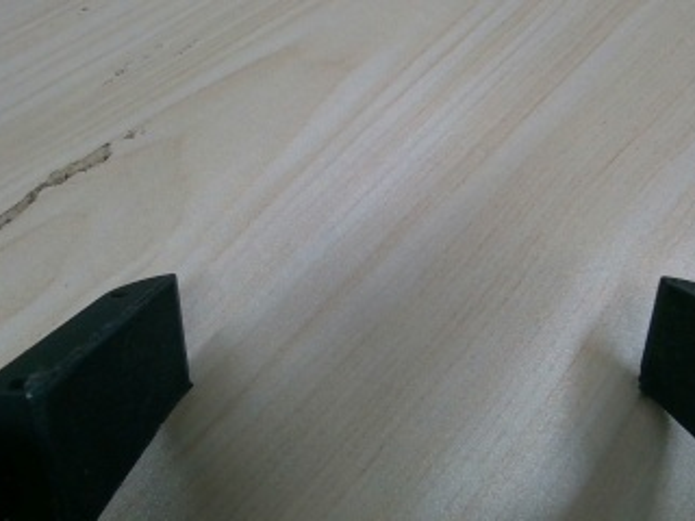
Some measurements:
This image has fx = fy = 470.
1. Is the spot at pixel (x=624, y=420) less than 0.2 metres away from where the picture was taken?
Yes
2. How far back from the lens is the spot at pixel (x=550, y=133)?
The camera is separated from the spot at pixel (x=550, y=133) by 0.126 metres.
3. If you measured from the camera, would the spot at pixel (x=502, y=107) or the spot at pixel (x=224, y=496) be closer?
For the spot at pixel (x=502, y=107) versus the spot at pixel (x=224, y=496), closer to the camera is the spot at pixel (x=224, y=496).
